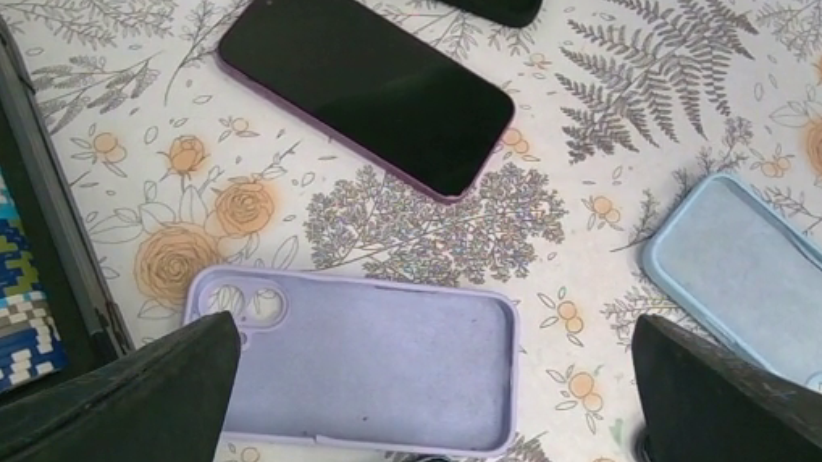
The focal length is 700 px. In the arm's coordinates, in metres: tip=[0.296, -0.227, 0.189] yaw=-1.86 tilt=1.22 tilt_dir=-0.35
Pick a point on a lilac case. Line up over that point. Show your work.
Lilac case: at (378, 369)
Where the gripper would land: (365, 414)
Gap right in the image: about 0.004 m
Gap up in the image: about 0.020 m
Image right, in the arm's axes = (cos(yaw), sin(yaw)) = (cos(-1.86), sin(-1.86)) = (-0.285, -0.958)
Image up, in the arm's axes = (-sin(yaw), cos(yaw)) = (0.958, -0.285)
Move = gap right * image right + gap up * image up = 0.004 * (-0.285, -0.958) + 0.020 * (0.958, -0.285) = (0.018, -0.010) m
Target = tip + move = (0.296, -0.227) + (0.018, -0.010) = (0.314, -0.237) m
Distance to move = sqrt(0.018^2 + (-0.010)^2) = 0.021 m
Lined up before moving (within 0.02 m)? 0.021 >= 0.02, so no
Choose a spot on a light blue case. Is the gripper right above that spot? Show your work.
Light blue case: at (782, 304)
Where the gripper would land: (365, 414)
Gap right in the image: about 0.216 m
Gap up in the image: about 0.060 m
Image right, in the arm's axes = (cos(yaw), sin(yaw)) = (cos(-1.86), sin(-1.86)) = (-0.285, -0.958)
Image up, in the arm's axes = (-sin(yaw), cos(yaw)) = (0.958, -0.285)
Move = gap right * image right + gap up * image up = 0.216 * (-0.285, -0.958) + 0.060 * (0.958, -0.285) = (-0.004, -0.224) m
Target = tip + move = (0.296, -0.227) + (-0.004, -0.224) = (0.292, -0.451) m
Distance to move = sqrt((-0.004)^2 + (-0.224)^2) = 0.224 m
Lined up (within 0.02 m)? 0.224 >= 0.02, so no
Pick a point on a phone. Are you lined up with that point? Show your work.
Phone: at (359, 78)
Where the gripper would land: (365, 414)
Gap right in the image: about -0.011 m
Gap up in the image: about 0.166 m
Image right, in the arm's axes = (cos(yaw), sin(yaw)) = (cos(-1.86), sin(-1.86)) = (-0.285, -0.958)
Image up, in the arm's axes = (-sin(yaw), cos(yaw)) = (0.958, -0.285)
Move = gap right * image right + gap up * image up = -0.011 * (-0.285, -0.958) + 0.166 * (0.958, -0.285) = (0.162, -0.037) m
Target = tip + move = (0.296, -0.227) + (0.162, -0.037) = (0.458, -0.264) m
Distance to move = sqrt(0.162^2 + (-0.037)^2) = 0.166 m
Lined up (within 0.02 m)? 0.166 >= 0.02, so no
